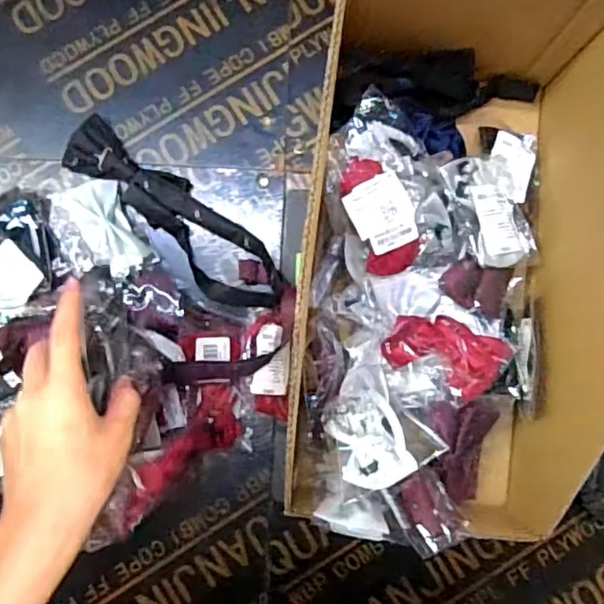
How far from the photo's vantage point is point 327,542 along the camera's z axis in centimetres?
53.3

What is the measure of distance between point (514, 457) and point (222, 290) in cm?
29.8

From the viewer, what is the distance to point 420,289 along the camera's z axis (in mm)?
494

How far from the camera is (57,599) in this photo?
0.519 meters

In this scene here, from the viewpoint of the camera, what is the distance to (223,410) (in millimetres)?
504

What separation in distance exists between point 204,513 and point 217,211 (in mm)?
272

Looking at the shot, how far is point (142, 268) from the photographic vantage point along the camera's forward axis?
510 millimetres

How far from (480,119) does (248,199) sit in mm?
225

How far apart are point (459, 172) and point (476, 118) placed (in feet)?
0.254

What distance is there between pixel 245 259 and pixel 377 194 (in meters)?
0.139

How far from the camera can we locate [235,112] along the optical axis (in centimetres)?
55.9

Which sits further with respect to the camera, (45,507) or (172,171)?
(172,171)

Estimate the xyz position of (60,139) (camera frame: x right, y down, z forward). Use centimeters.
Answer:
(-22.3, -15.0, 55.1)

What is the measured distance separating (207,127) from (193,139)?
0.057ft

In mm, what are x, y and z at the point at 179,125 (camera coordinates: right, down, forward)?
(-114, -165, 557)

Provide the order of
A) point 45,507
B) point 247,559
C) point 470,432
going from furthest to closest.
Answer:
point 247,559 → point 470,432 → point 45,507

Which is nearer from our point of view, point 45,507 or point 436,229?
point 45,507

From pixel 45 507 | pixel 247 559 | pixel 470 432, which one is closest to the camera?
pixel 45 507

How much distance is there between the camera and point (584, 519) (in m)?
0.537

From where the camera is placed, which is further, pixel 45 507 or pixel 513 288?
pixel 513 288

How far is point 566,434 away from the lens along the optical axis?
0.507m

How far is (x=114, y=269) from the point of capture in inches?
19.72

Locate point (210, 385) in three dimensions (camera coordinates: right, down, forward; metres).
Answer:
(-0.080, 0.073, 0.519)
